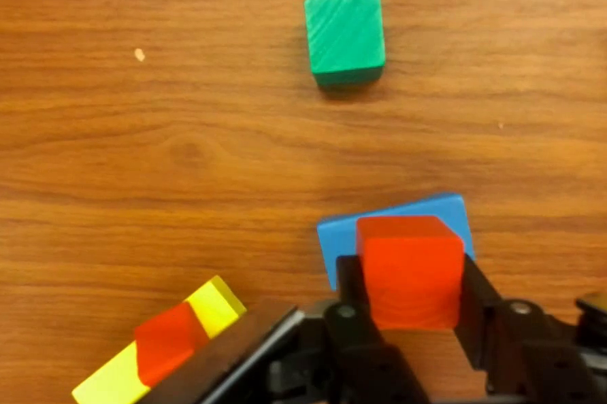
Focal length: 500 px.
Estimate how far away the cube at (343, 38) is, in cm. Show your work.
Physical size ≈ 2.8 cm
Edges: (307, 42), (383, 34)
Size in the image = sqrt((383 - 307)^2 + (42 - 34)^2) = 76 px
Distance = focal length * physical size / size in the image = 500 * 2.8 / 76 = 18.4 cm
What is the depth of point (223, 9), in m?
0.217
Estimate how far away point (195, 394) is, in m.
0.095
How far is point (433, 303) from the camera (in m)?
0.151
